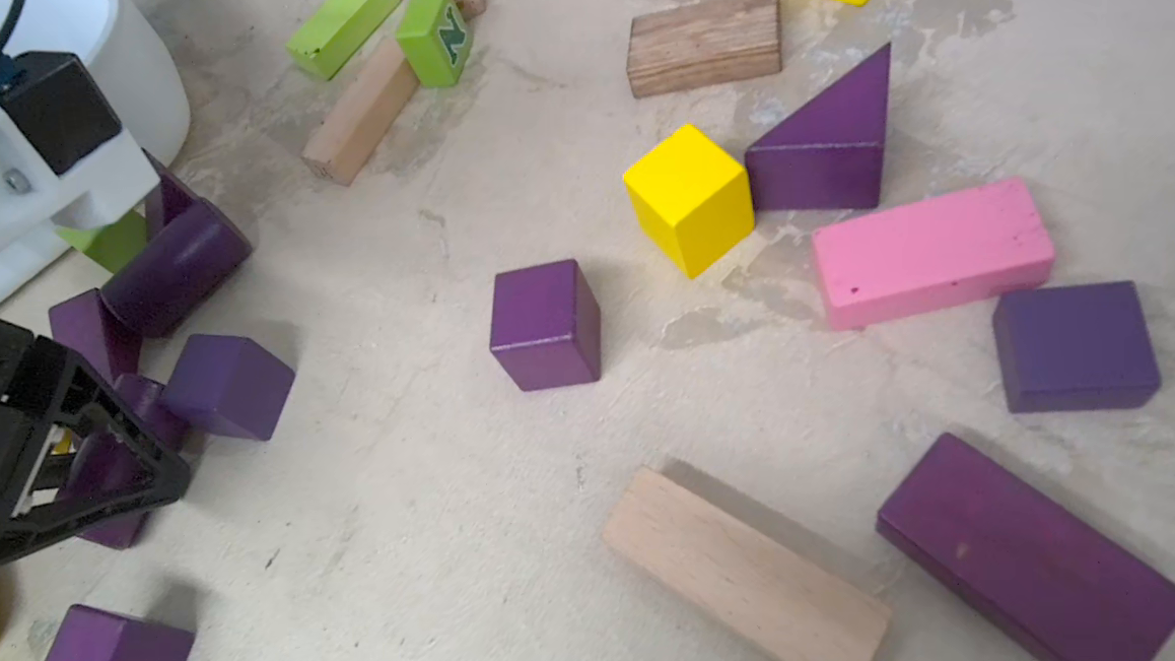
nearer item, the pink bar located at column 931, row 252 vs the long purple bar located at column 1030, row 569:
The long purple bar.
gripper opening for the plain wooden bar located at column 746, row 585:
1 inch.
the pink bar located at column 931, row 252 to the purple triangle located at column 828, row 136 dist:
2 inches.
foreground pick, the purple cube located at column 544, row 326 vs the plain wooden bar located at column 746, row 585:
The plain wooden bar.
